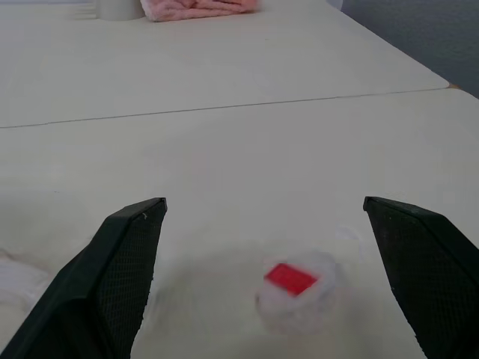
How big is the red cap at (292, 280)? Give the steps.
Actual span: about 1.7 cm
Edges: (272, 270), (307, 287)
Span in pixels = sqrt((307 - 272)^2 + (287 - 270)^2) = 39 px
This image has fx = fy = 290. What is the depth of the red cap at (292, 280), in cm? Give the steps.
Depth = focal length * actual span / span in pixels = 290 * 1.7 / 39 = 12.6 cm
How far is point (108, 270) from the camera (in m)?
0.06
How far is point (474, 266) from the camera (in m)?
0.06
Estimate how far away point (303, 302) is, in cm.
12.1
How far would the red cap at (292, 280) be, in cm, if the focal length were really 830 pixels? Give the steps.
Depth = focal length * actual span / span in pixels = 830 * 1.7 / 39 = 36.2 cm
